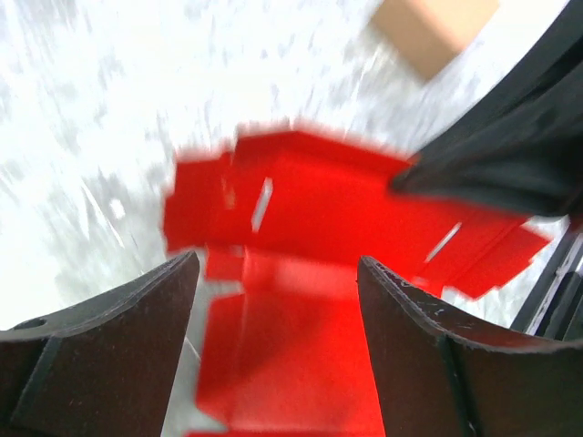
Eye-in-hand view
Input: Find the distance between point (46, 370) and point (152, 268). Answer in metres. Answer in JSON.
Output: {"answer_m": 0.157}
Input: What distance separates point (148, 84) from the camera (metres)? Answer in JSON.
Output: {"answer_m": 0.253}
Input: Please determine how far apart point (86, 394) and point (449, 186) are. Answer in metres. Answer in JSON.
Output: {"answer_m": 0.171}
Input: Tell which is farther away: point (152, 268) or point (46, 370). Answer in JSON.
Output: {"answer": "point (152, 268)"}
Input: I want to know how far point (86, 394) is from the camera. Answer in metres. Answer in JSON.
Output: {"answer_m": 0.071}
